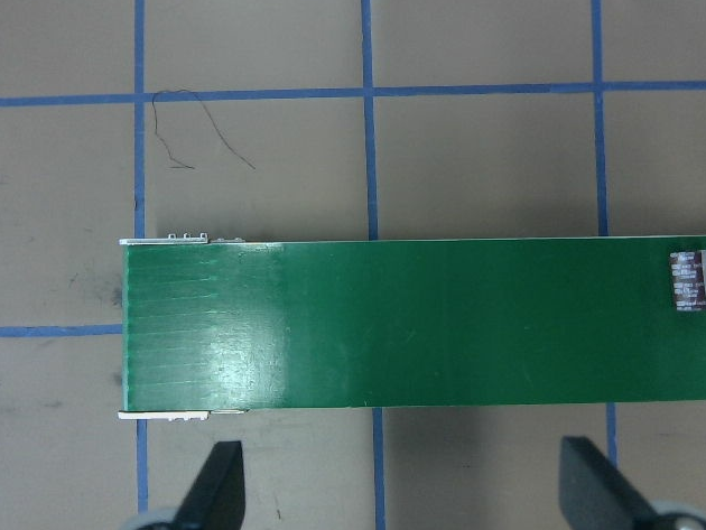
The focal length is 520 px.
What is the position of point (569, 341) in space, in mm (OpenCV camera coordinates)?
(196, 69, 468)

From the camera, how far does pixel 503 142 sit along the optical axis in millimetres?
543

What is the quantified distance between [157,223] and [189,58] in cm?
17.7

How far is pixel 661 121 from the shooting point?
0.544 m

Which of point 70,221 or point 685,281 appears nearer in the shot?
point 685,281

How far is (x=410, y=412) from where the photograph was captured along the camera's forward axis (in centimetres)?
53.3

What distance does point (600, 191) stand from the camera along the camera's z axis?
0.541 metres

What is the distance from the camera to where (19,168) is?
0.544 metres

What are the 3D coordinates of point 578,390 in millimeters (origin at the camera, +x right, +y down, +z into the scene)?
(204, 113, 466)

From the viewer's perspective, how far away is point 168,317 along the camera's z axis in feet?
1.540

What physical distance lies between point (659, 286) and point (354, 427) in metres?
0.321

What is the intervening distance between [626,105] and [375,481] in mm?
473

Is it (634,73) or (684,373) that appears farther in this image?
(634,73)

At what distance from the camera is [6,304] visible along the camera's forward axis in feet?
1.769

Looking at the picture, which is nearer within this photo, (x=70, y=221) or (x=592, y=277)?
(x=592, y=277)

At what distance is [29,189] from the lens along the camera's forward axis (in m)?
0.543

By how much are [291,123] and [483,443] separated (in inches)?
15.23

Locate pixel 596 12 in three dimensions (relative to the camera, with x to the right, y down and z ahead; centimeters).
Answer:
(26.0, -27.0, 54.8)

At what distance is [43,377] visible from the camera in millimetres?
536

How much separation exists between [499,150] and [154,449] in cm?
47.3

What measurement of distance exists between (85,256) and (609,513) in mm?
545
